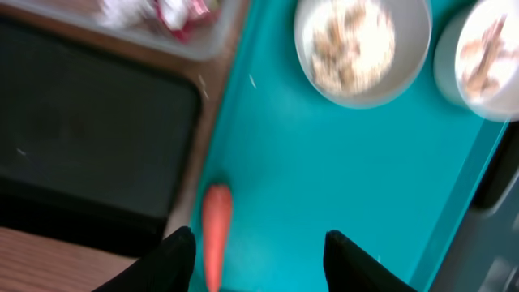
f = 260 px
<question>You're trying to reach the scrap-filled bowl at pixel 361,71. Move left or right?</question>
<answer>Should be right.</answer>
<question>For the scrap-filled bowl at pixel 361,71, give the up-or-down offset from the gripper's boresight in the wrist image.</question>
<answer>About 2.4 centimeters up.</answer>
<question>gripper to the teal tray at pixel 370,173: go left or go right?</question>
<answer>Right.</answer>
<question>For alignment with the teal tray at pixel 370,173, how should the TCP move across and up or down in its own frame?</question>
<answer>Shift 12.6 centimeters right and 8.7 centimeters down.</answer>
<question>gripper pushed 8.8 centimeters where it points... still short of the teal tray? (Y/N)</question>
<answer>Y</answer>
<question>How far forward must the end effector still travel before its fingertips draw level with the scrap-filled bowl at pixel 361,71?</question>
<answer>Approximately 19.7 centimeters.</answer>
